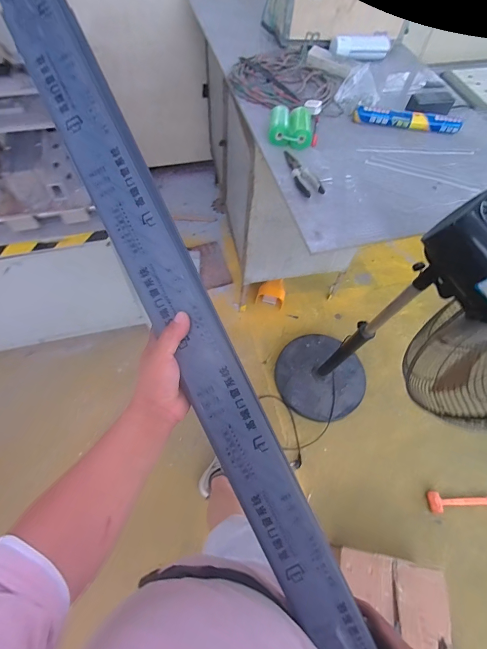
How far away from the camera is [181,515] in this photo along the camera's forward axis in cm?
132.1

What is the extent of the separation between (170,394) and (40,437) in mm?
1381

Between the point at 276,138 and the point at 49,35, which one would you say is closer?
the point at 49,35

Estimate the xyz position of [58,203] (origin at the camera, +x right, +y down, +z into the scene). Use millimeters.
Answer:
(-532, -347, 952)

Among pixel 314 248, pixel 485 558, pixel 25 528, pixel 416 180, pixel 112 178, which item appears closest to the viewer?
pixel 25 528

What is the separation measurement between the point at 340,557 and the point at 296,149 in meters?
1.30

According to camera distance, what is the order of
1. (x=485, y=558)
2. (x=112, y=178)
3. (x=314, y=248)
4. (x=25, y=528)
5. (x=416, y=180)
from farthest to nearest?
(x=485, y=558) → (x=416, y=180) → (x=314, y=248) → (x=112, y=178) → (x=25, y=528)

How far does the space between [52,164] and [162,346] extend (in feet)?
2.61

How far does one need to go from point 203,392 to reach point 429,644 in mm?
1242

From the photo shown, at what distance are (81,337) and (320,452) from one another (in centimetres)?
119.5

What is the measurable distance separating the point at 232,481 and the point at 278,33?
1.41 m

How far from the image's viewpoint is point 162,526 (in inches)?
51.79

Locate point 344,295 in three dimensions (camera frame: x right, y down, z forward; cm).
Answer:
(55.8, -15.9, 182.2)

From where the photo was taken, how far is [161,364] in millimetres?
386

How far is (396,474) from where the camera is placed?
4.555ft

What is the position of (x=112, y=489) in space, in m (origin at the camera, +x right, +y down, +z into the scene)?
(-0.139, 0.175, 0.352)

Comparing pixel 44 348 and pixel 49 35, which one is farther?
pixel 44 348

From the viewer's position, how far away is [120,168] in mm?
421

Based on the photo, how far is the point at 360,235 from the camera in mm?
758

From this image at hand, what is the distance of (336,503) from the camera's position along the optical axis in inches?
52.73

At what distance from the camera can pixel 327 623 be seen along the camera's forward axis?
1.287 feet

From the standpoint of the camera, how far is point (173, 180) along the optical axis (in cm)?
216.1
